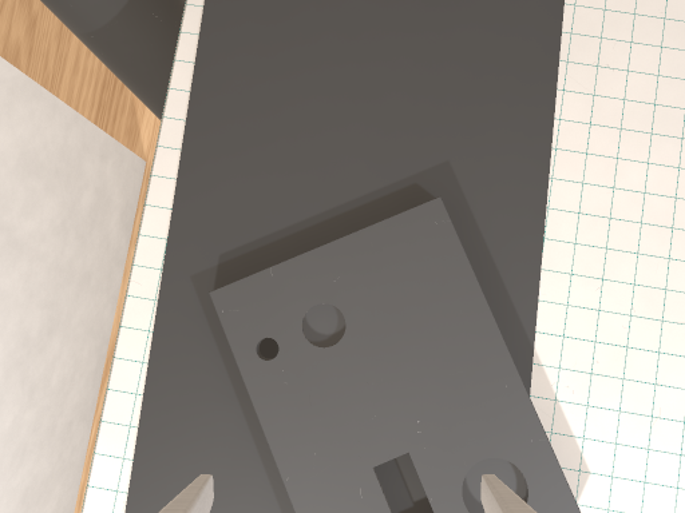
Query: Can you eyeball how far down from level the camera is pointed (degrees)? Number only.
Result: 84
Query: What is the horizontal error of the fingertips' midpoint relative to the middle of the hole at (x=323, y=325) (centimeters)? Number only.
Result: 4.2
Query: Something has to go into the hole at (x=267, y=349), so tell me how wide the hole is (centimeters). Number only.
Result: 1.2
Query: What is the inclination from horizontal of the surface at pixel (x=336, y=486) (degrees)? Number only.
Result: 0
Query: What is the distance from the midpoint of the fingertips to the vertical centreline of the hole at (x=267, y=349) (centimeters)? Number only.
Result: 5.2
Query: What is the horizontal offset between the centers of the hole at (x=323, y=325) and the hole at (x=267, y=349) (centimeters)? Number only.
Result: 3.3
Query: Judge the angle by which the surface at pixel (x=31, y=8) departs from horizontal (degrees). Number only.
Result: 0
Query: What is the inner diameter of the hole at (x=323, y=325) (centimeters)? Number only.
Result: 2.4
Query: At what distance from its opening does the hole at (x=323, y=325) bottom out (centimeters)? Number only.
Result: 0.3
